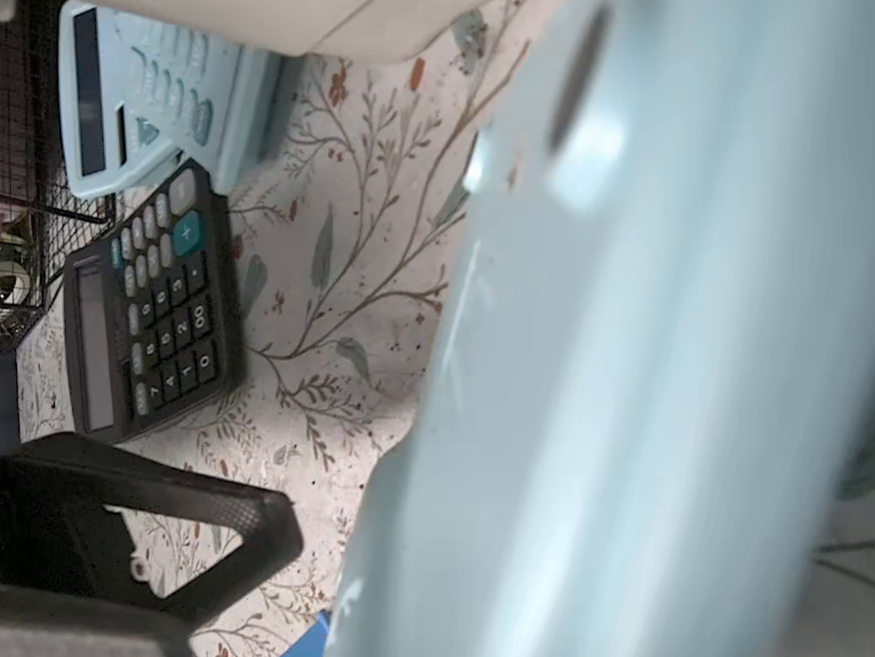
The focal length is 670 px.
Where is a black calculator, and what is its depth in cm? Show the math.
Pixel: (153, 340)
Opposite edges: (140, 206), (162, 424)
Span in pixels = √((162 − 140)² + (424 − 206)²) = 219 px
Actual span ≈ 11.8 cm
Distance = focal length × actual span ÷ span in pixels = 670 × 11.8 ÷ 219 = 36.1 cm
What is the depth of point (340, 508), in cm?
27.2
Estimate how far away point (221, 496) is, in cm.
16.1
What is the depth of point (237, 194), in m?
0.341
